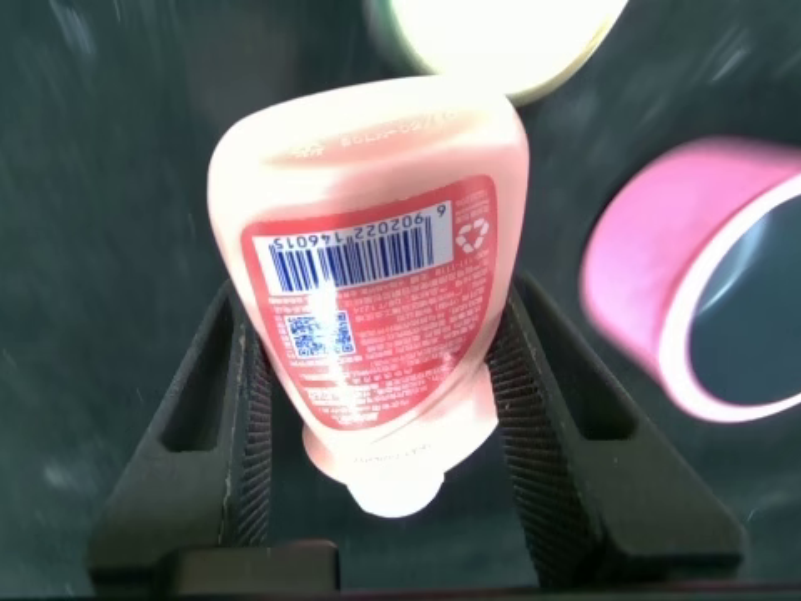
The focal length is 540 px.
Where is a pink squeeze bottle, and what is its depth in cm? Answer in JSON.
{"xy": [369, 174], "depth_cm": 7.5}
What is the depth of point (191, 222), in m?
0.177
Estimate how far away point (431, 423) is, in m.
0.110
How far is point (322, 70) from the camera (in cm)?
16.5
